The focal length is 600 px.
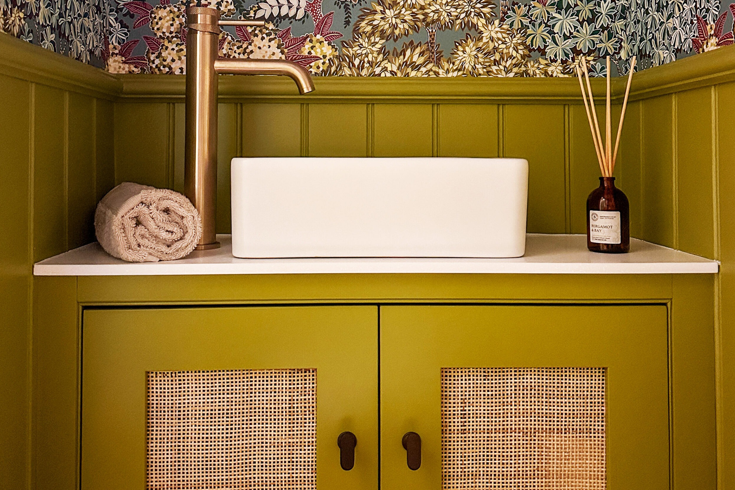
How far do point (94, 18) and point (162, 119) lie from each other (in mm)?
225

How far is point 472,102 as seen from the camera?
1270mm

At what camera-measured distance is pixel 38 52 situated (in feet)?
2.86

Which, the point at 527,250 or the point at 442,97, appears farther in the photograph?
the point at 442,97

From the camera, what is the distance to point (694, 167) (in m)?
0.99

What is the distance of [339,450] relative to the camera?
2.98 ft

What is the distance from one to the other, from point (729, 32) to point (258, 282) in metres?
0.82

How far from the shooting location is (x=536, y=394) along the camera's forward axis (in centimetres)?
92

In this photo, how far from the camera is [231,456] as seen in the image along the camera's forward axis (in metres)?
0.90

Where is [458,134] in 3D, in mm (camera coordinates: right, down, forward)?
(192, -233, 1275)

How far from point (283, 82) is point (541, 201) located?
1.95 ft

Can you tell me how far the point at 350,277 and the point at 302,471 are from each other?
30 cm

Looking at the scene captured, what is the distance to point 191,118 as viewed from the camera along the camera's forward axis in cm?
107

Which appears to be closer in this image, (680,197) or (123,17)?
(680,197)

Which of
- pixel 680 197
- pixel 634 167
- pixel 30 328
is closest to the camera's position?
pixel 30 328

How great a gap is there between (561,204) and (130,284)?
0.87 m

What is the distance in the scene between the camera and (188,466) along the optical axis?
90 centimetres

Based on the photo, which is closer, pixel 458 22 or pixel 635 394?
pixel 635 394

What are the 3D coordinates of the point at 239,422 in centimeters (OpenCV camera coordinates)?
(-19, 27, 91)

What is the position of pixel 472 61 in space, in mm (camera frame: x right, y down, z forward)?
(219, -385, 1271)

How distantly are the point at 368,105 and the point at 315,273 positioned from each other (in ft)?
1.66

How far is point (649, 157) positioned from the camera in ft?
3.81

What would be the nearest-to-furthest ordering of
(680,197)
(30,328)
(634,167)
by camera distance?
1. (30,328)
2. (680,197)
3. (634,167)
